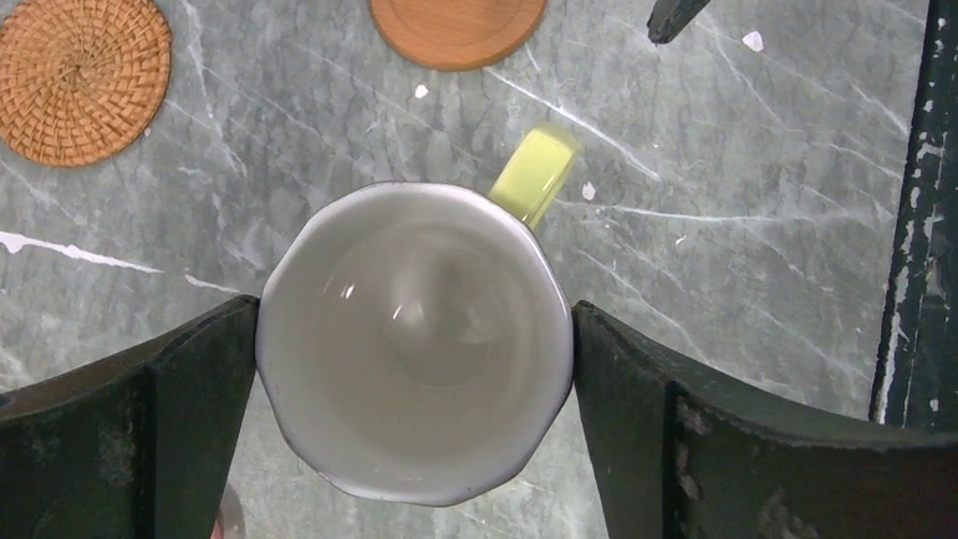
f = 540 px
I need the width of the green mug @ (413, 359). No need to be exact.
78 millimeters wide.

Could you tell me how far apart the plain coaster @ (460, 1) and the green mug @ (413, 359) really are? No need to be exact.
approx 194 millimeters

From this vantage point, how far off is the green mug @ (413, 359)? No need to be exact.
Depth: 142 millimeters.

